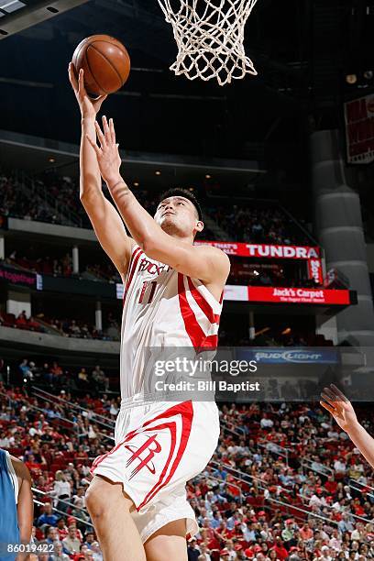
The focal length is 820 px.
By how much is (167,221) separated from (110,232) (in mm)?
295

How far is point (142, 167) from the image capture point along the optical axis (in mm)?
28625

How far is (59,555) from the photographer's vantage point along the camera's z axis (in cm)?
625

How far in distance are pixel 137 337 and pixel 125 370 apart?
162 mm

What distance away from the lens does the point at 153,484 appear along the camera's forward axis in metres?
3.27

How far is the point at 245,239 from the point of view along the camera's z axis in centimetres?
2814

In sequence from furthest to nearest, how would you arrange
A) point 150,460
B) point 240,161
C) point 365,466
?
1. point 240,161
2. point 365,466
3. point 150,460

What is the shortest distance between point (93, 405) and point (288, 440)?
4.70 m

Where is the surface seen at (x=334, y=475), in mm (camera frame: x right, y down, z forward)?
(3169, 4196, 17672)

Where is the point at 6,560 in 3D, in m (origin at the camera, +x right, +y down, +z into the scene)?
(-0.73, 1.13, 3.32)

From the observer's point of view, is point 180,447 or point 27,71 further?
point 27,71

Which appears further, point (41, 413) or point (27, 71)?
point (27, 71)

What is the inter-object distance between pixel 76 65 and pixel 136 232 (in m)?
1.19

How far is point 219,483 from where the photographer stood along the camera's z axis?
15398 millimetres

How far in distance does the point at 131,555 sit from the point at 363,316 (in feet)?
80.3

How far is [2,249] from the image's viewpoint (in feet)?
82.2

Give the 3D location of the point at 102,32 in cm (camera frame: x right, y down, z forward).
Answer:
(-255, -746, 2469)

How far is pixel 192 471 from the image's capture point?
3430 millimetres

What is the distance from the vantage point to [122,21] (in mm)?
23547

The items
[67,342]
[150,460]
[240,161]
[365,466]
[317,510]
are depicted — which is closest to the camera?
[150,460]

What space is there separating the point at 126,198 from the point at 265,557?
9.44 metres

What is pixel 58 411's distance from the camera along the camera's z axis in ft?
59.5

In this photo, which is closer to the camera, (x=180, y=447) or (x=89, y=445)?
(x=180, y=447)
